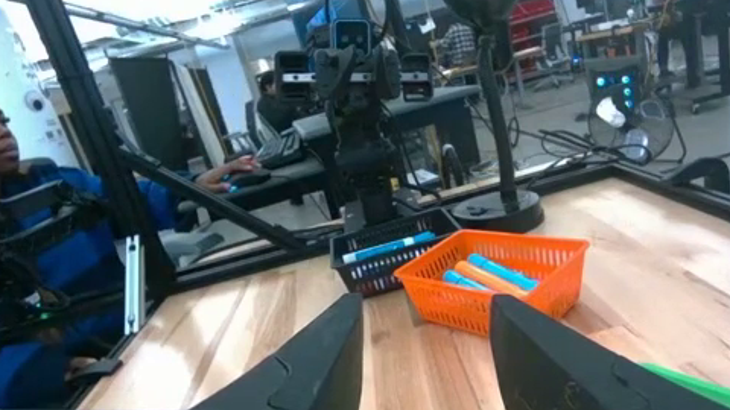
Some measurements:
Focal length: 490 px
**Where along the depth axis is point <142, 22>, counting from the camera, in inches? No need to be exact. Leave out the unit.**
166

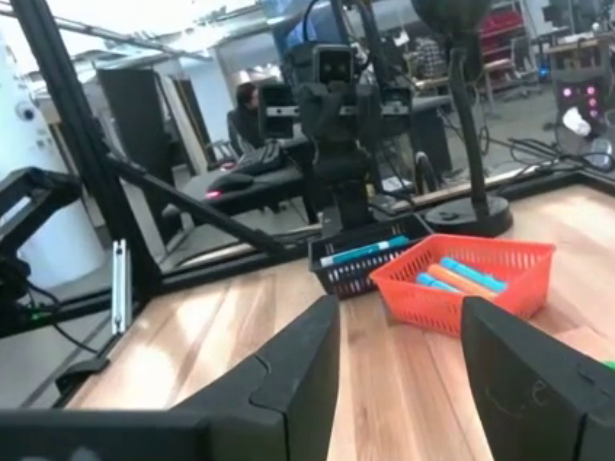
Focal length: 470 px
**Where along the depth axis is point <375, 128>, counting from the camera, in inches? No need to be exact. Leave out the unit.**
22

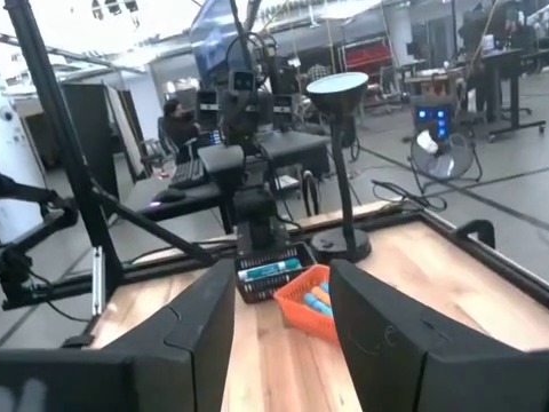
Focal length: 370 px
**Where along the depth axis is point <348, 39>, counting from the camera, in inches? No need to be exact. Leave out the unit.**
170

